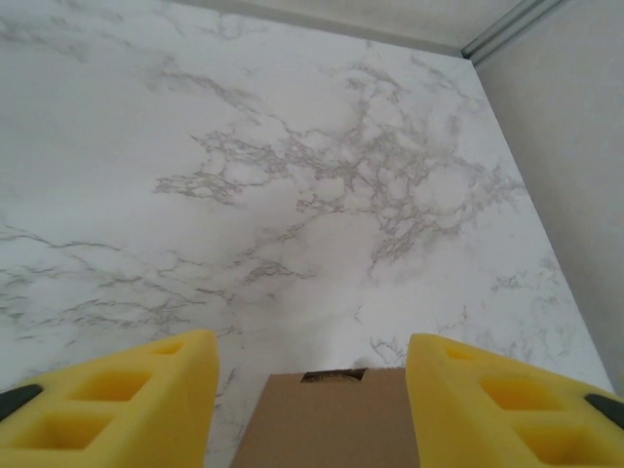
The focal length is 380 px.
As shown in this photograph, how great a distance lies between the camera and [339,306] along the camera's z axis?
0.325 meters

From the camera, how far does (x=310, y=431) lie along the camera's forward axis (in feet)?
0.623

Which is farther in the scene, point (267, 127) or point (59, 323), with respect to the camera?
point (267, 127)

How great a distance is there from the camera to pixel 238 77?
34.1 centimetres

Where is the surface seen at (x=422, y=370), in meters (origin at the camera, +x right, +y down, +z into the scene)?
(0.024, 0.030, 0.082)

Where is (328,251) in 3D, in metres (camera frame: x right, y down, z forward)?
(0.015, 0.016, 0.337)

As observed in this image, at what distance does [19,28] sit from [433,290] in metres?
0.403

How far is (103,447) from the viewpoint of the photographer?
50mm

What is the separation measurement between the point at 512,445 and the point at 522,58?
0.721 meters

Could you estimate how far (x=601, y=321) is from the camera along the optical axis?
23.36 inches

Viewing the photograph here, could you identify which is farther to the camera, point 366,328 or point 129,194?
point 366,328

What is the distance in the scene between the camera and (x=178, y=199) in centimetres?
27.5

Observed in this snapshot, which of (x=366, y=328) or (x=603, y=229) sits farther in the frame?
(x=603, y=229)

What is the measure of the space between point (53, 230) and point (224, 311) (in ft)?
0.384

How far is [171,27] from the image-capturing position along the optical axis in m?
0.317

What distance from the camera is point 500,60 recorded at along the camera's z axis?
25.36 inches

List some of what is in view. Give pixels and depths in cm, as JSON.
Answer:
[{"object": "box wall", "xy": [327, 419], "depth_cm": 18.5}]

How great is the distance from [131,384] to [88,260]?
0.622 ft
